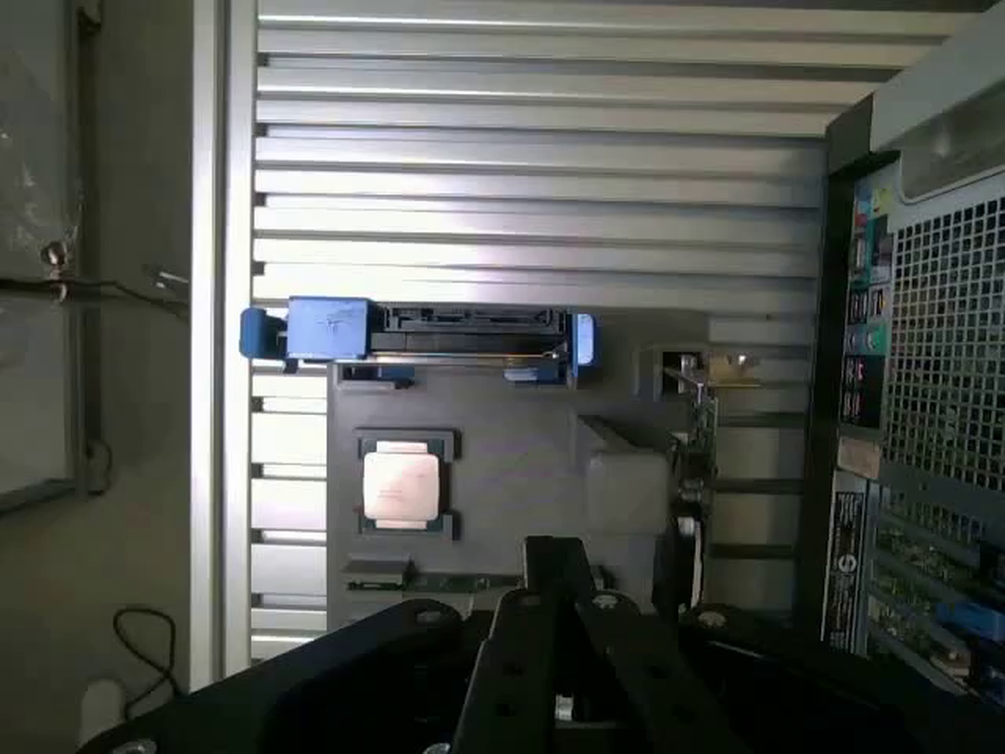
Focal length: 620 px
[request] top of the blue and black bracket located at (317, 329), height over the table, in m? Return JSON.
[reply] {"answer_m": 0.170}
